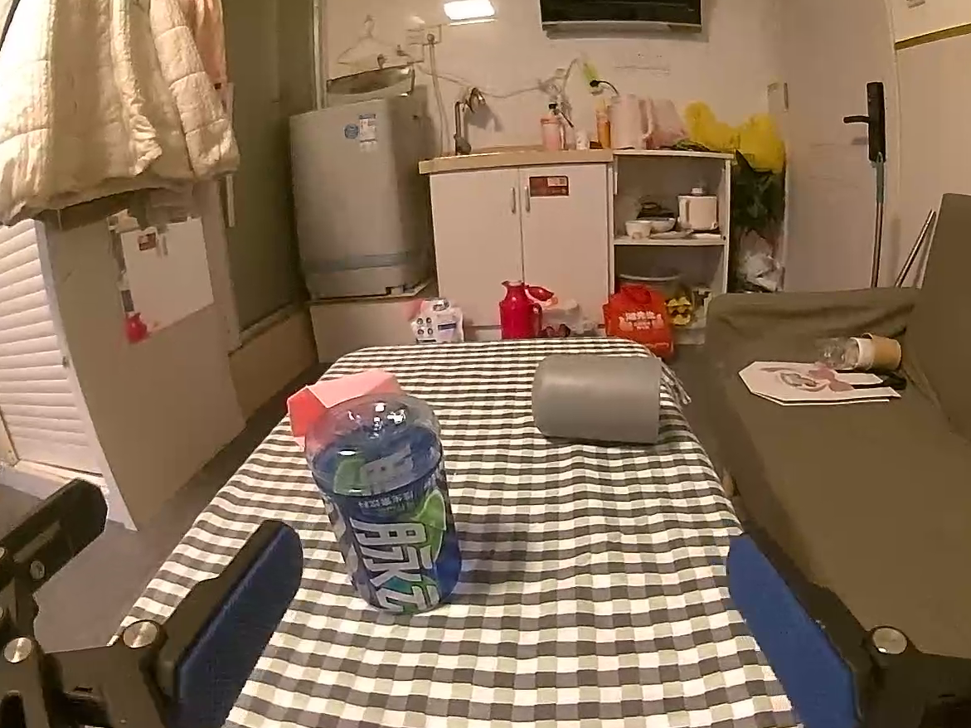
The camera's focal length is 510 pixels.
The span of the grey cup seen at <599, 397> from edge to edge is 7.0 centimetres.
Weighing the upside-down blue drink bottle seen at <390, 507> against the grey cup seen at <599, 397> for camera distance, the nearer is the upside-down blue drink bottle.
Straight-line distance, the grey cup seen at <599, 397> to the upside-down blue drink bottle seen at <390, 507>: 21.2 centimetres.
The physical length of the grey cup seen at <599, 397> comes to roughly 10.1 centimetres.
